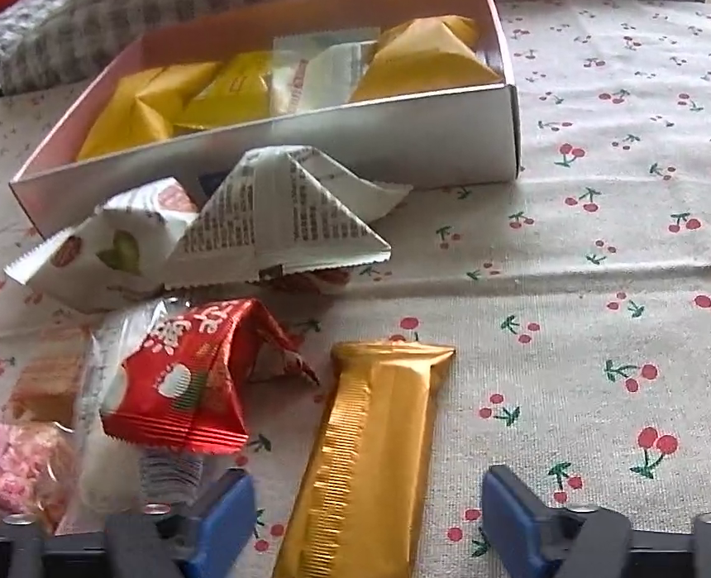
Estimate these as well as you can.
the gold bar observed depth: 15.8 cm
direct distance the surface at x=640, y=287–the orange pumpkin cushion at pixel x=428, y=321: no orange pumpkin cushion visible
